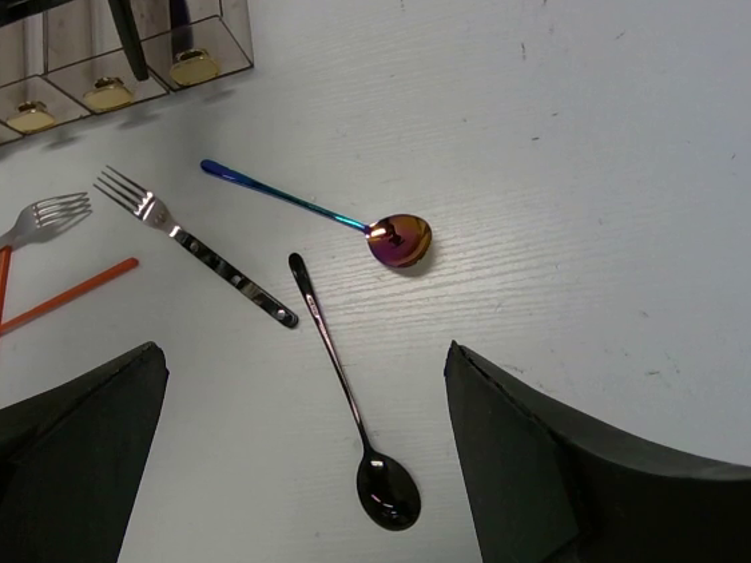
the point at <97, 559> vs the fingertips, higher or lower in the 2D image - lower
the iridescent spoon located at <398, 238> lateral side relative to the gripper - right
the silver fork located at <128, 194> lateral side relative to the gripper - left
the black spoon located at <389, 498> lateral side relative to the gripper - right
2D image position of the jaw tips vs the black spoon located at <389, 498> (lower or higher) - higher
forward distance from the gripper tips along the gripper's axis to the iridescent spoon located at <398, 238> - 0.173 m
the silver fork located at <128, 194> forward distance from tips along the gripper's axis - 0.274 m
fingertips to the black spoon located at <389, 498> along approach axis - 0.036 m
